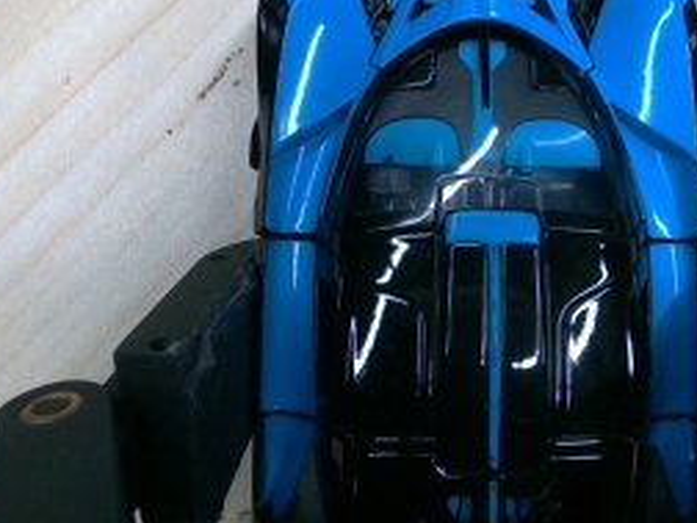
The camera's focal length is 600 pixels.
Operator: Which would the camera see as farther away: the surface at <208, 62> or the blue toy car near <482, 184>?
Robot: the surface at <208, 62>
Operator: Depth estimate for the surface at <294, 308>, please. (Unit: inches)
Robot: 3.1 in
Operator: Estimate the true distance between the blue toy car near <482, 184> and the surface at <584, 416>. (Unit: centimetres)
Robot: 3.1 cm
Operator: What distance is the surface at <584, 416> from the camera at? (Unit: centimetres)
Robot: 7.1 cm
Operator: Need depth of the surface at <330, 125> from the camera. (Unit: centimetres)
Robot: 7.8 cm
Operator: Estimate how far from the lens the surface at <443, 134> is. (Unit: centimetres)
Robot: 7.6 cm
